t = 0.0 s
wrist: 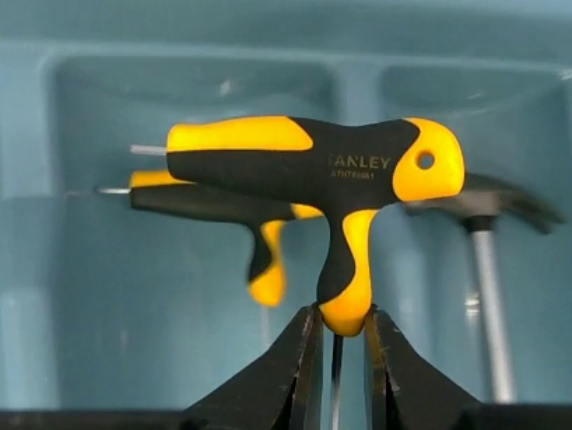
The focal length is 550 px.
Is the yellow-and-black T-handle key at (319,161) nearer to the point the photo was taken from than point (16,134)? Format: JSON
{"estimate": true}

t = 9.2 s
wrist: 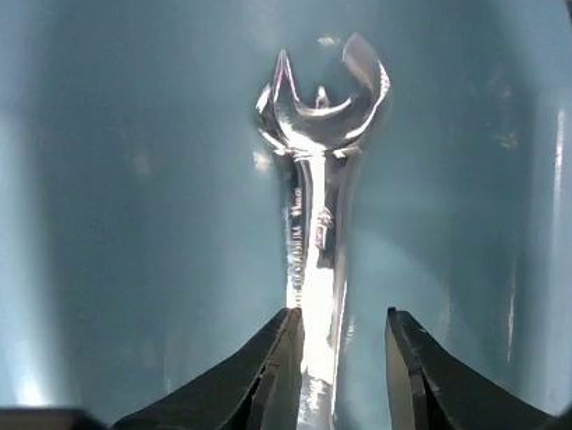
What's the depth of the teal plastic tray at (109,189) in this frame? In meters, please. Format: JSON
{"estimate_m": 0.178}

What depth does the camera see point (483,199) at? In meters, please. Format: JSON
{"estimate_m": 0.157}

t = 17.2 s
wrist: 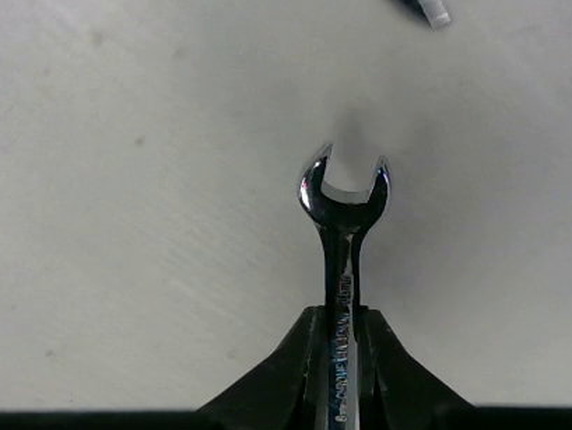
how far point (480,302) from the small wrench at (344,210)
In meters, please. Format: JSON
{"estimate_m": 0.064}

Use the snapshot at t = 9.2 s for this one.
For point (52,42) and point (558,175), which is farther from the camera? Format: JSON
{"estimate": "point (52,42)"}

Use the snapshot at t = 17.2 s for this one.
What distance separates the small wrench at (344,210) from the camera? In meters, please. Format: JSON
{"estimate_m": 0.132}

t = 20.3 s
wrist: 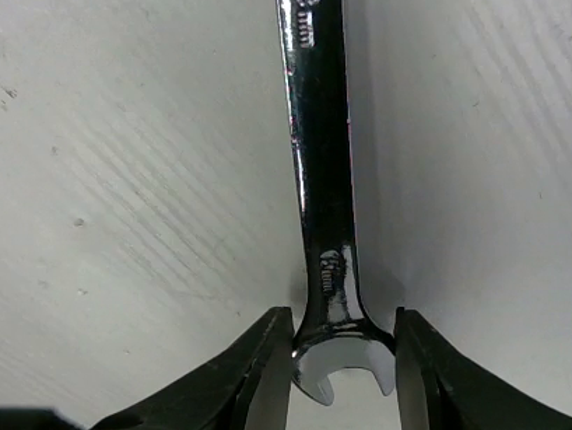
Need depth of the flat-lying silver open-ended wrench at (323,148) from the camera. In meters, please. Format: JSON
{"estimate_m": 0.119}

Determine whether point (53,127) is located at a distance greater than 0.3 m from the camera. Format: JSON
{"estimate": false}

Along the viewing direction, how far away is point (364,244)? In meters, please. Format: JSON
{"estimate_m": 0.137}

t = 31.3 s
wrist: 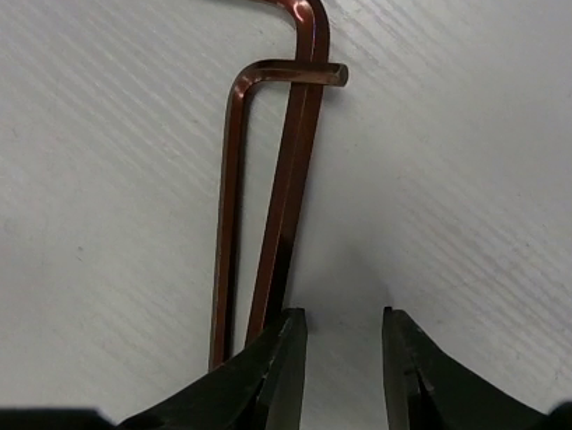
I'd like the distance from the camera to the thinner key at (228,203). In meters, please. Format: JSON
{"estimate_m": 0.140}

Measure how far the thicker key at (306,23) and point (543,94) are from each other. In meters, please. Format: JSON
{"estimate_m": 0.061}

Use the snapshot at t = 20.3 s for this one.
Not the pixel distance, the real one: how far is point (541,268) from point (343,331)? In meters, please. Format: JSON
{"estimate_m": 0.054}

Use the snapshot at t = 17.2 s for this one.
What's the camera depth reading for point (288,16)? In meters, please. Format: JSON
{"estimate_m": 0.125}

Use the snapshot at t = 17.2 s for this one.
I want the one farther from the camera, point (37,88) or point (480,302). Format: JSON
{"estimate": "point (480,302)"}

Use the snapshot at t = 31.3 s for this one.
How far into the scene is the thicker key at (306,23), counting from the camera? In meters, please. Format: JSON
{"estimate_m": 0.131}

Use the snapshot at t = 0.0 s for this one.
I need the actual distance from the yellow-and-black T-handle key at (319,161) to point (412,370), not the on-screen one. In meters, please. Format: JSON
{"estimate_m": 0.061}

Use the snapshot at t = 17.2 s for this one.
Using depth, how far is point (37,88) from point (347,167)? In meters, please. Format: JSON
{"estimate_m": 0.078}

